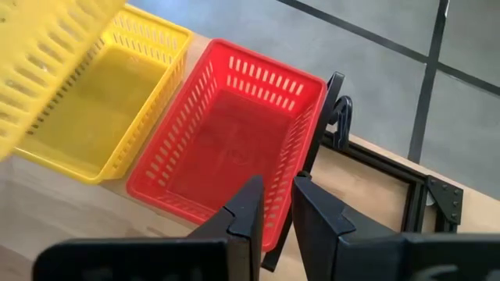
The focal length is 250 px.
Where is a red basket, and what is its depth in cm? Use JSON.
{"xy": [235, 148], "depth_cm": 25.4}
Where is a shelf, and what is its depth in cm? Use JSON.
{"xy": [55, 215], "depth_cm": 34.5}
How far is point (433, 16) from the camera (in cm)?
185.2
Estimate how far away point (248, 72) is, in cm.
24.7
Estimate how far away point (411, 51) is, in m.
1.70
